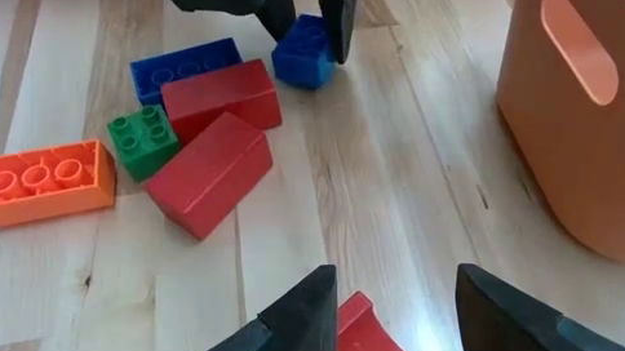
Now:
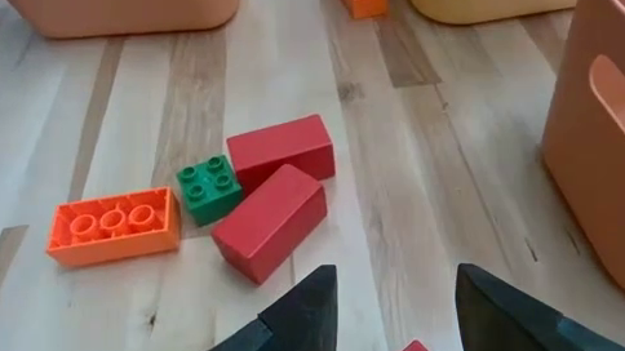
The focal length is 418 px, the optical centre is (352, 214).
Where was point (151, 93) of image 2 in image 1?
[79, 37]
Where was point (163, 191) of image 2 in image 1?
[92, 144]
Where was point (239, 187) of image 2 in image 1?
[176, 138]
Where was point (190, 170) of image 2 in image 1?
[122, 121]
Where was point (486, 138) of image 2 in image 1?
[441, 83]
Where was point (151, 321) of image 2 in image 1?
[86, 283]
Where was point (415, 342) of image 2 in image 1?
[358, 293]
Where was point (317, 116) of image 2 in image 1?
[259, 61]
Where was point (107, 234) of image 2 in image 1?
[31, 191]
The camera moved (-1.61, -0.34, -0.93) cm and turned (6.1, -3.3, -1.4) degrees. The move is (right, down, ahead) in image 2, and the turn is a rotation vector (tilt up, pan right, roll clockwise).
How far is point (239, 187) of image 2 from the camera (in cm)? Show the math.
Same point in image 1: (176, 138)
Lens distortion: small
Corrected for the turn = (176, 138) rotated by (-6.1, 3.3, 1.4) degrees = (207, 181)
Disparity in x = 207 - 239 = -32 px
Pixels from centre = 207 - 352 = -145 px
Depth = (focal length * move right - pixels from centre * move ahead) / disparity = (418 * (-1.61) - (-145) * (-0.93)) / (-32) = (-672.98 - 134.85) / (-32) = -807.83 / (-32) = 25.2 cm
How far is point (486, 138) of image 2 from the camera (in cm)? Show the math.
Same point in image 1: (441, 83)
Lens distortion: small
Corrected for the turn = (441, 83) rotated by (-6.1, 3.3, 1.4) degrees = (466, 131)
Disparity in x = 466 - 486 = -20 px
Pixels from centre = 466 - 352 = 114 px
Depth = (focal length * move right - pixels from centre * move ahead) / disparity = (418 * (-1.61) - 114 * (-0.93)) / (-20) = (-672.98 - (-106.02)) / (-20) = -566.96 / (-20) = 28.3 cm
